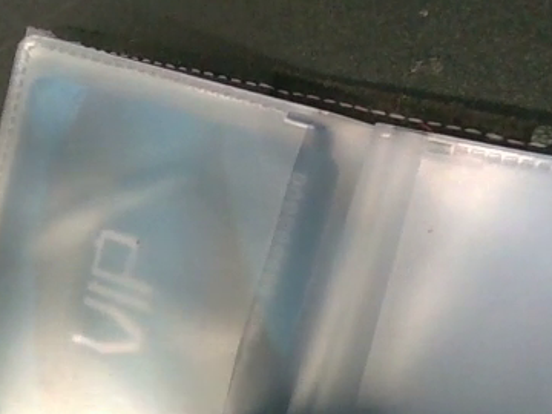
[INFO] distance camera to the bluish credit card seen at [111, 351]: 10cm
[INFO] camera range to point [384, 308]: 9cm
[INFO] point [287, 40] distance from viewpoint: 11cm
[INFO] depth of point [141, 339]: 10cm
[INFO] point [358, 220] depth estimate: 9cm
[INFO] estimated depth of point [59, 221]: 10cm
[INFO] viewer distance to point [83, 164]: 10cm
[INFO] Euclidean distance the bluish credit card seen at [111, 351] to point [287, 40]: 6cm
